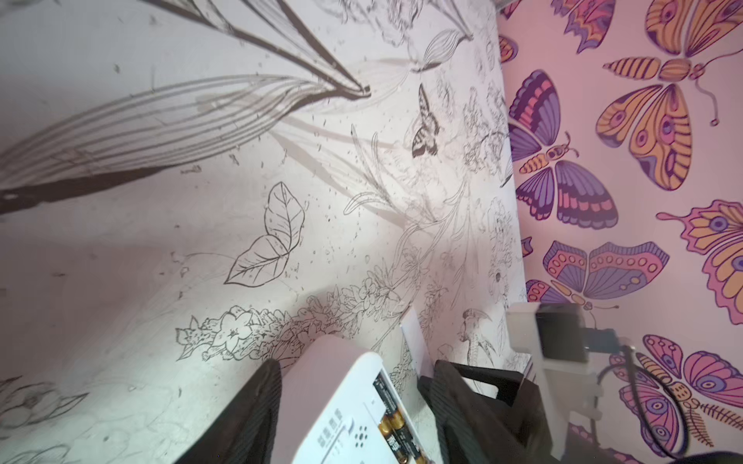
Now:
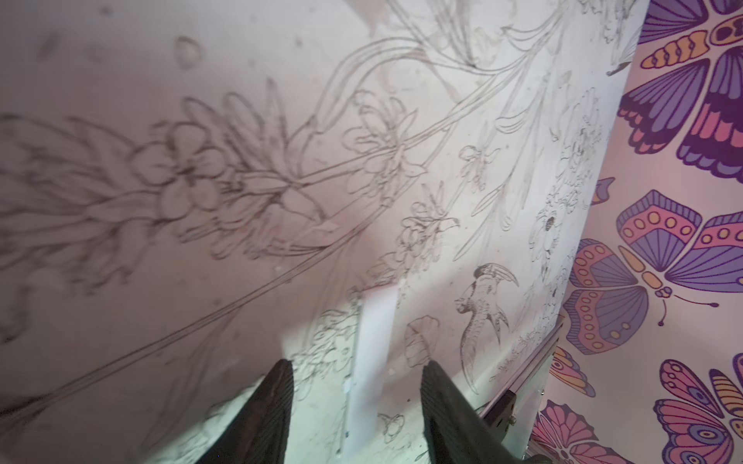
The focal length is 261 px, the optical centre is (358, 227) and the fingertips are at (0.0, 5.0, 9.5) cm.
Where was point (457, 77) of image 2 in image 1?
[431, 228]
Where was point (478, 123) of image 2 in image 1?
[444, 241]
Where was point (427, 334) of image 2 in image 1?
[447, 355]
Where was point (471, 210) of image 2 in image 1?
[451, 281]
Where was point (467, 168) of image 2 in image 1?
[444, 262]
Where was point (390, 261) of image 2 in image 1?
[424, 315]
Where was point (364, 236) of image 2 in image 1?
[413, 304]
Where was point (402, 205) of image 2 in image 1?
[423, 287]
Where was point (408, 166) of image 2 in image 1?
[422, 270]
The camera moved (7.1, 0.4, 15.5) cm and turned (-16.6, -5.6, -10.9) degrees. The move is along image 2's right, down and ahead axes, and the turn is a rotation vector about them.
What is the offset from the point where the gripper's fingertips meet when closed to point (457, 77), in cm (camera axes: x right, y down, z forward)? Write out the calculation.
Same point in image 1: (431, 228)
Lens distortion: small, but non-square pixels can throw off triangulation
Depth ≈ 12.7 cm
Right of the camera ≈ 4.8 cm
Down from the camera ≈ -6.9 cm
Offset = (right, down, depth) − fingertips = (4.8, -6.9, 12.7) − (0.0, 5.0, 9.5) = (4.8, -11.9, 3.2) cm
Between the fingers? no
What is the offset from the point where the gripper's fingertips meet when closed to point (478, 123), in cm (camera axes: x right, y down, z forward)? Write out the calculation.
Same point in image 1: (444, 241)
Lens distortion: small, but non-square pixels can throw off triangulation
Depth ≈ 14.9 cm
Right of the camera ≈ 6.9 cm
Down from the camera ≈ -5.6 cm
Offset = (right, down, depth) − fingertips = (6.9, -5.6, 14.9) − (0.0, 5.0, 9.5) = (6.9, -10.6, 5.4) cm
Between the fingers? no
